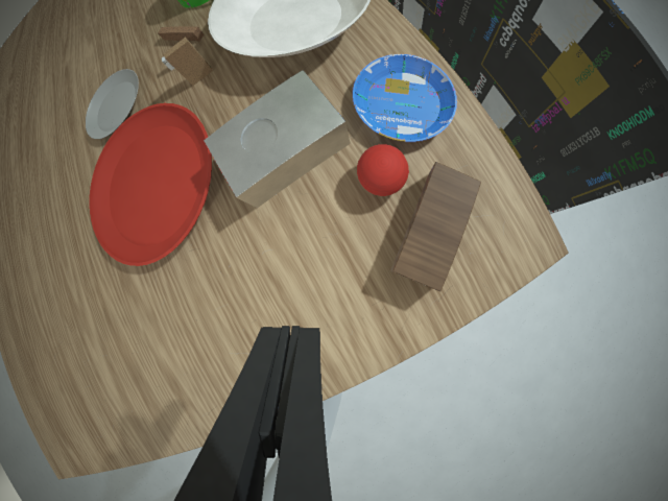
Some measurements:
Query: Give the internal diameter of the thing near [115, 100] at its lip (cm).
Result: 13.3 centimeters
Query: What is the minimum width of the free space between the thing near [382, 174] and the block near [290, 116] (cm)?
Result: 2.9 centimeters
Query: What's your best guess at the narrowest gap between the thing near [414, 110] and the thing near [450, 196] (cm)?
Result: 3.5 centimeters
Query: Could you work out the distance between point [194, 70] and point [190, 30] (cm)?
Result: 9.6 centimeters
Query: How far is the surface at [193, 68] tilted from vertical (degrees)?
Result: 0 deg
